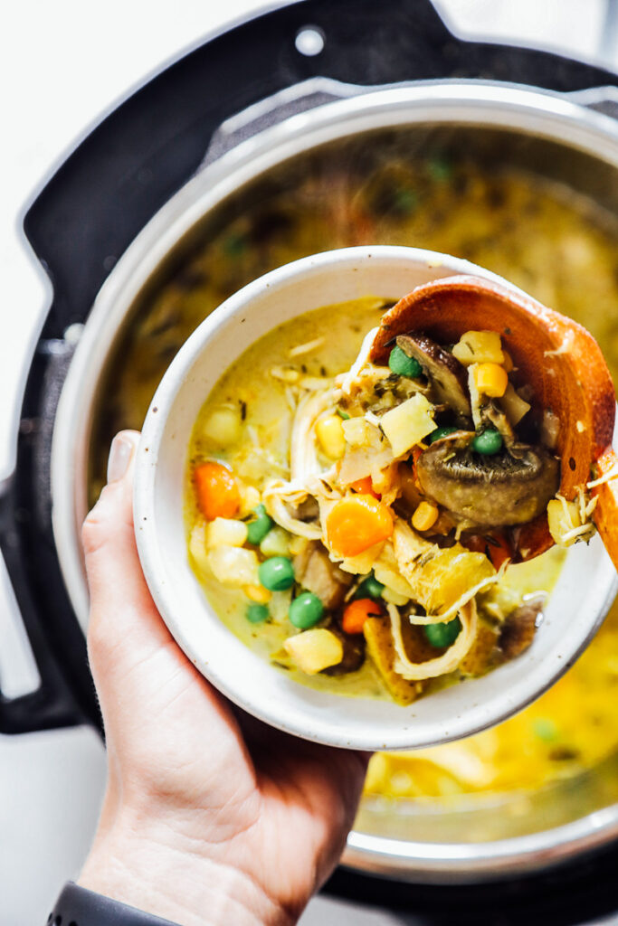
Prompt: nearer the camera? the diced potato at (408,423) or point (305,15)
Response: diced potato at (408,423)

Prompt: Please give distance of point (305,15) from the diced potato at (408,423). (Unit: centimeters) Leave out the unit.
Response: 17.2

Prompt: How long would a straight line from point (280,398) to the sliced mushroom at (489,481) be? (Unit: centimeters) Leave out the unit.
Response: 7.9

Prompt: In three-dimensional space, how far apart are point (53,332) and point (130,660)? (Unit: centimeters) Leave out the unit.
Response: 12.4

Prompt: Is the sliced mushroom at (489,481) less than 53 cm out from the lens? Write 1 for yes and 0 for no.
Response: 1

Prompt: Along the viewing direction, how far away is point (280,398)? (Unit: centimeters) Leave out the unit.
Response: 36.5

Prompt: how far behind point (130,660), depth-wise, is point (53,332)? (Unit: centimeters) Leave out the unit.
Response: 5.9

